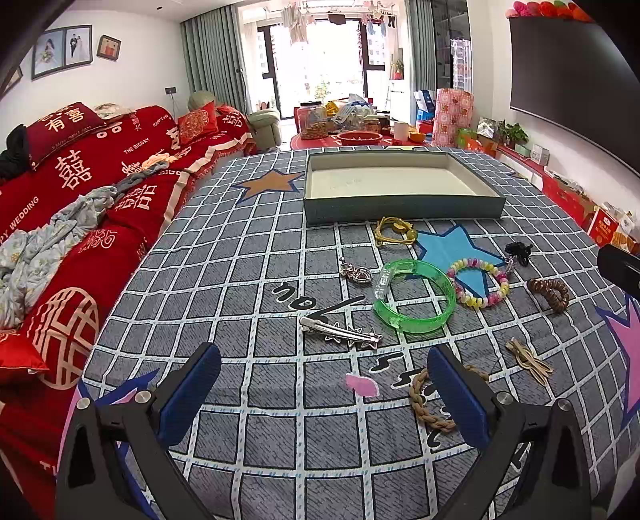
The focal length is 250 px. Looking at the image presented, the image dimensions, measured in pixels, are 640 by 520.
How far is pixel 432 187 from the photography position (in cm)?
36.0

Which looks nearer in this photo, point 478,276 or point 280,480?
point 280,480

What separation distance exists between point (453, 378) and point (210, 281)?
23.8 centimetres

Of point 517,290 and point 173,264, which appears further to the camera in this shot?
point 173,264

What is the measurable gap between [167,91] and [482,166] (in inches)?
123.72

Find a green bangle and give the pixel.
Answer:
(416, 298)

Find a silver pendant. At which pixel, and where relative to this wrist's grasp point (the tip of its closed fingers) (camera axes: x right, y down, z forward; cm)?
(354, 274), offset (2.9, -3.4, 9.6)

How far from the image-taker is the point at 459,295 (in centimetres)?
19.5

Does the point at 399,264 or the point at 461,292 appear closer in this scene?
the point at 461,292

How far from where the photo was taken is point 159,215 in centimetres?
85.4

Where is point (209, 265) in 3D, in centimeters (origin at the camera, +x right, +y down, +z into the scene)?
(-13.1, -1.0, 26.5)

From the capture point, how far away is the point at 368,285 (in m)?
0.221

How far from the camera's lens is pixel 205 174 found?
4.018ft

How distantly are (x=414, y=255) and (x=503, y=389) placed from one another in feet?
0.523

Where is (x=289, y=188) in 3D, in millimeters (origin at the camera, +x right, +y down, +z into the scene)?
(-57, -144, 398)

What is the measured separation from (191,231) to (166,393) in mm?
321

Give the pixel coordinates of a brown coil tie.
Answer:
(548,294)

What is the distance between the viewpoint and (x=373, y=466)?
0.362ft

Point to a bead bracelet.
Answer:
(478, 282)

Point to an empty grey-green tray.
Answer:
(400, 209)

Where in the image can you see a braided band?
(426,404)

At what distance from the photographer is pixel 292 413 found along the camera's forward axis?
14.1 cm

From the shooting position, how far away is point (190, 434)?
126 millimetres
